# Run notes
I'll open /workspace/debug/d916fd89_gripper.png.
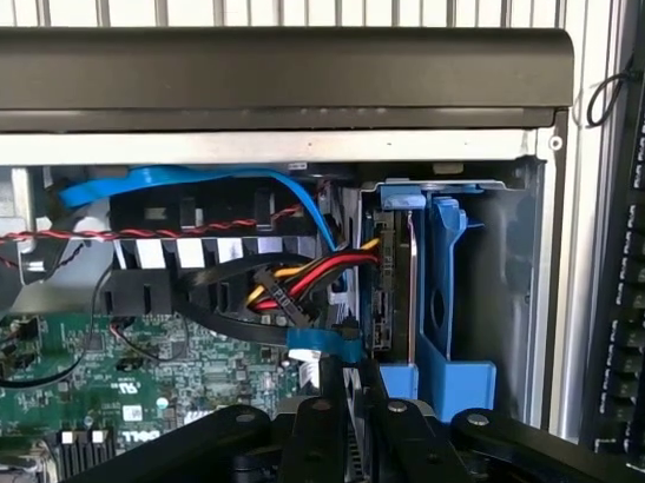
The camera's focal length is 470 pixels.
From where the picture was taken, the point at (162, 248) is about 9 inches away.
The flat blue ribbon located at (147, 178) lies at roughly 7 inches from the camera.
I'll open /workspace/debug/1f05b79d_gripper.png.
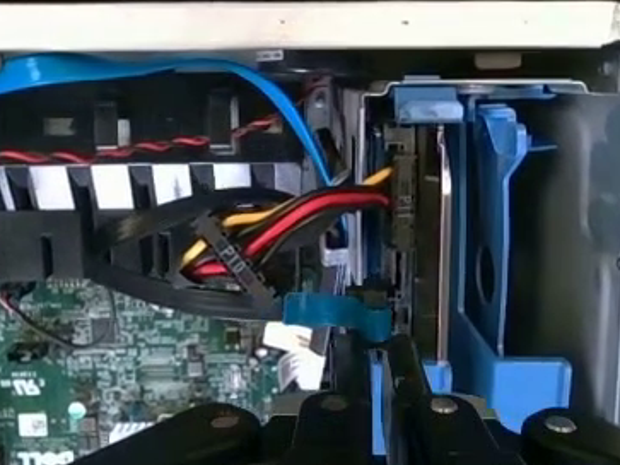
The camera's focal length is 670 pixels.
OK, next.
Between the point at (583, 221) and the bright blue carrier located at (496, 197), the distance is 1 inch.
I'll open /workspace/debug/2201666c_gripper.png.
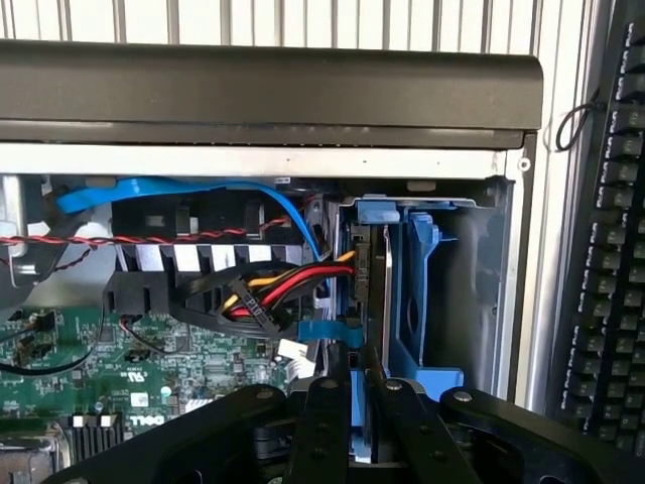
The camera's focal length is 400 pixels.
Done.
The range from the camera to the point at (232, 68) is 6 inches.
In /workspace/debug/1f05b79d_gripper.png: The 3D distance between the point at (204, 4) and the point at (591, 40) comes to 4 inches.
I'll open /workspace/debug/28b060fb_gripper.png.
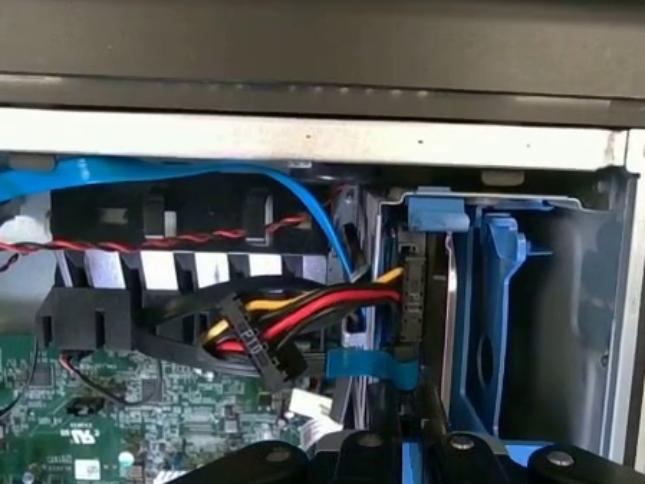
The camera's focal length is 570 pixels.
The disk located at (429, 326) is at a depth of 7 inches.
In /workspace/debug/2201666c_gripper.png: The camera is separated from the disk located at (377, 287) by 7 inches.
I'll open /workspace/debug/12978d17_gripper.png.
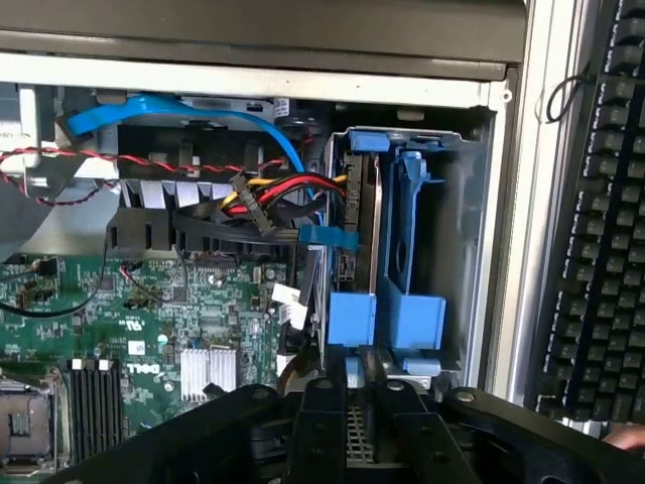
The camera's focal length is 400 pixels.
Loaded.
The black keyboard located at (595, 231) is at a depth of 12 inches.
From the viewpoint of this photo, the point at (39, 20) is 6 inches away.
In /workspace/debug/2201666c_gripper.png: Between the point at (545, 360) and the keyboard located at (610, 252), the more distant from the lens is the point at (545, 360).
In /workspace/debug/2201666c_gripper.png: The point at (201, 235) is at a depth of 8 inches.
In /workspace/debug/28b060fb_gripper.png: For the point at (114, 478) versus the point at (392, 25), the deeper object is the point at (114, 478).
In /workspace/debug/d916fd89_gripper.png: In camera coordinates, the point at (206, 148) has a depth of 6 inches.
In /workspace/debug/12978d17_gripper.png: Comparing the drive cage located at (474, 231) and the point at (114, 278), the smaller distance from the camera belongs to the drive cage located at (474, 231).
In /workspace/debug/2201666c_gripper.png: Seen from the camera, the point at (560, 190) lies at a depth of 13 inches.
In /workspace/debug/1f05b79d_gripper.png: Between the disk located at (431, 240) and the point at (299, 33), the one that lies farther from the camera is the disk located at (431, 240).
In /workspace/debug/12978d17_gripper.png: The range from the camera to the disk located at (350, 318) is 7 inches.
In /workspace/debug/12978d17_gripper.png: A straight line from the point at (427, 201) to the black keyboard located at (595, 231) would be 7 inches long.
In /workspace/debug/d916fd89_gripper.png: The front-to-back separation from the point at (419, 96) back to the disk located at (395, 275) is 1 inch.
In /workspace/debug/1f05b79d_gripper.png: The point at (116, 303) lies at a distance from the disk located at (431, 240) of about 8 inches.
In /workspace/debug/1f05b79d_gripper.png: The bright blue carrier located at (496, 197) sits 8 inches from the camera.
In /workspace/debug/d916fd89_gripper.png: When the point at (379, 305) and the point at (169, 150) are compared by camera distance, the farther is the point at (379, 305).
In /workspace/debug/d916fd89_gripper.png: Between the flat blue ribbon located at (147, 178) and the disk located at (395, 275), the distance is 4 inches.
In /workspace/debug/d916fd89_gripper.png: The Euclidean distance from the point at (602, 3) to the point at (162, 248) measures 14 inches.
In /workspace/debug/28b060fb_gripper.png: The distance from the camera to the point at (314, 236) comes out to 8 inches.
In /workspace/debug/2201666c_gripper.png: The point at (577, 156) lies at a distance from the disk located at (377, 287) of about 10 inches.
